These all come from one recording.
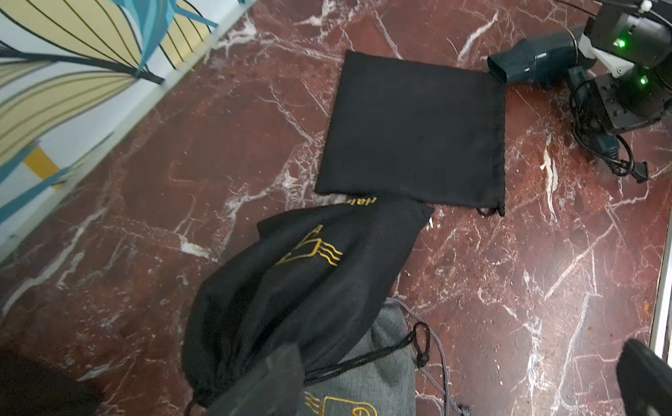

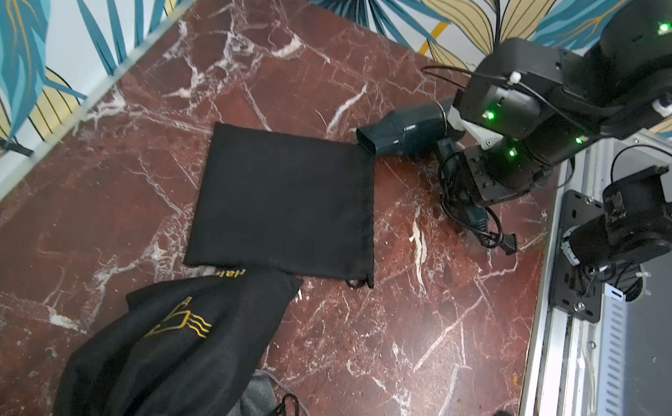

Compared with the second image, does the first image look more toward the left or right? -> left
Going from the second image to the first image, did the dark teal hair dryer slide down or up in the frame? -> up
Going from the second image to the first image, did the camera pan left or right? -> left
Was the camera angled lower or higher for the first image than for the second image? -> lower
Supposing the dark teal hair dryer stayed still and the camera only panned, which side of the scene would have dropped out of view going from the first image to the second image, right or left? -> left
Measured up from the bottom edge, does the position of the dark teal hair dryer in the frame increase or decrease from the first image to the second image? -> decrease
